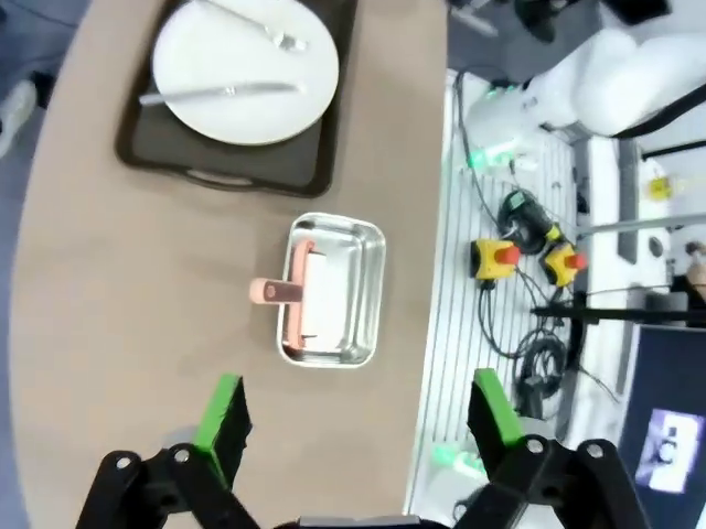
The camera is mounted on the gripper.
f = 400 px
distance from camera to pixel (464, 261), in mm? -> about 812 millimetres
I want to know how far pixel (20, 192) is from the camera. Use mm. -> about 992 millimetres
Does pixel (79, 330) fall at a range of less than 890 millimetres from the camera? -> yes
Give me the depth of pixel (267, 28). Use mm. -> about 498 millimetres
